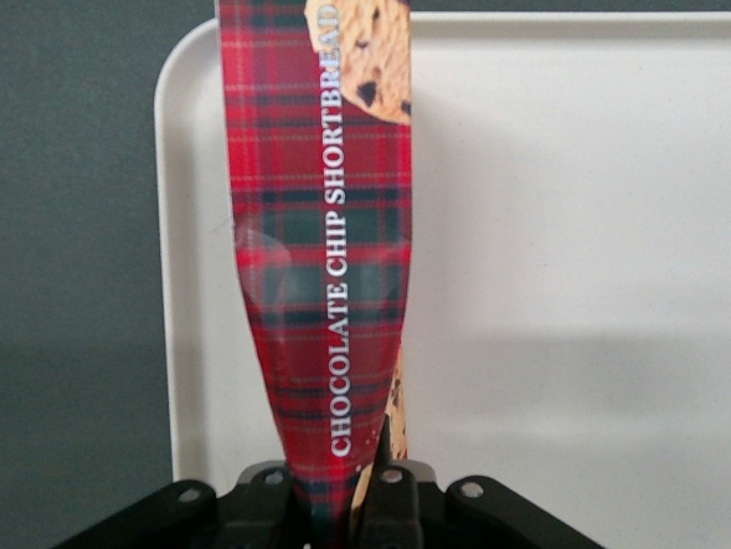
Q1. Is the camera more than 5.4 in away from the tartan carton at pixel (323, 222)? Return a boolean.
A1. False

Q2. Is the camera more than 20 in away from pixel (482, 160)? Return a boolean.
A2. False

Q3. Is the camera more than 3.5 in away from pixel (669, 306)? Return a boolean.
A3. True

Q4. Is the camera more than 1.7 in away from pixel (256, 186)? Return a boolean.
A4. True

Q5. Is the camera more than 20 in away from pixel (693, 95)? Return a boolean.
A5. False

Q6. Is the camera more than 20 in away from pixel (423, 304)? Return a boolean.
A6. False

